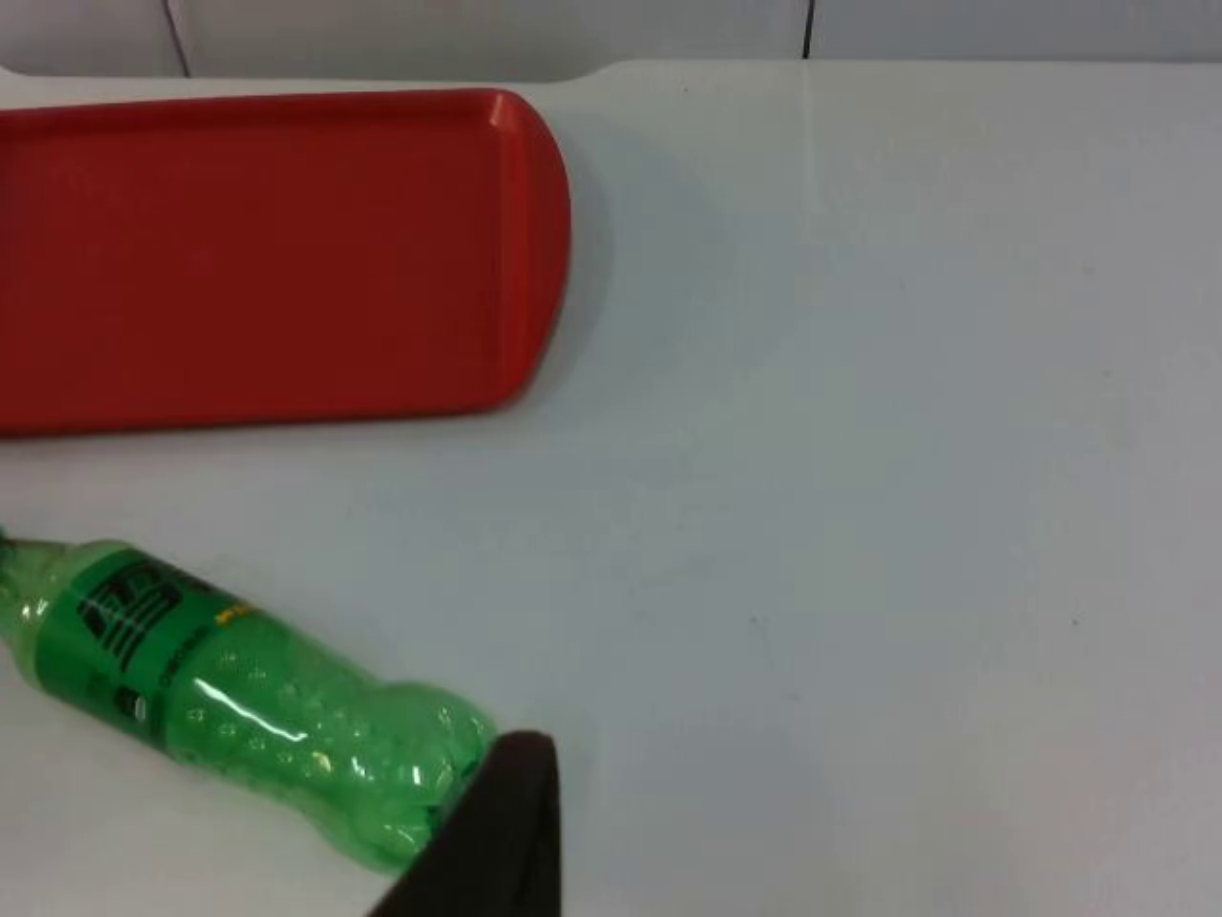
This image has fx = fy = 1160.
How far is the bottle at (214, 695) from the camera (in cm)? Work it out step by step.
True size: about 5.6 cm
Opposite edges: (180, 759), (261, 609)
Apparent size = sqrt((261 - 180)^2 + (759 - 609)^2) = 170 px
Distance from the camera = focal length * true size / apparent size = 1160 * 5.6 / 170 = 38.2 cm
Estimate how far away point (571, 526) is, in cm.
49.4
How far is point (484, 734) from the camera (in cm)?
38.8
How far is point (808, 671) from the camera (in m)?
0.446
